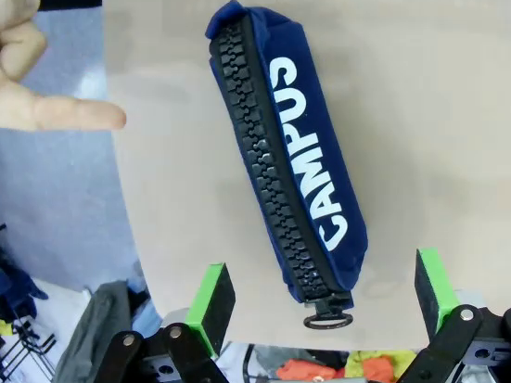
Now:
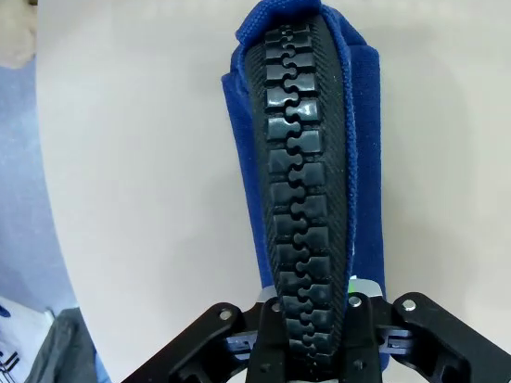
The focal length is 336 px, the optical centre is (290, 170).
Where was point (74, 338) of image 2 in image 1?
[112, 310]
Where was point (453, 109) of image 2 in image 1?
[393, 62]
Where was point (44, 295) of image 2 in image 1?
[83, 274]
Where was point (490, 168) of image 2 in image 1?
[428, 103]
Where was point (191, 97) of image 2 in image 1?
hidden
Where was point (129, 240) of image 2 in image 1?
[176, 168]
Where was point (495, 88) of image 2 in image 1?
[426, 46]
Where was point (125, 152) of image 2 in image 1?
[174, 104]
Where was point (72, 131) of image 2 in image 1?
[135, 93]
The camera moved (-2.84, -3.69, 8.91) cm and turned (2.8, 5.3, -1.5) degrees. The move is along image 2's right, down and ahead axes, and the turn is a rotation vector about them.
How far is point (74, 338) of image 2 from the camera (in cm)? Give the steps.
Same point in image 1: (112, 310)
Lens distortion: too large to triangulate
Depth by eye ~ 104.2 cm
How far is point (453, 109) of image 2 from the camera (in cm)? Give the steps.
Same point in image 1: (393, 62)
Lens distortion: too large to triangulate
Depth by eye ~ 16.4 cm
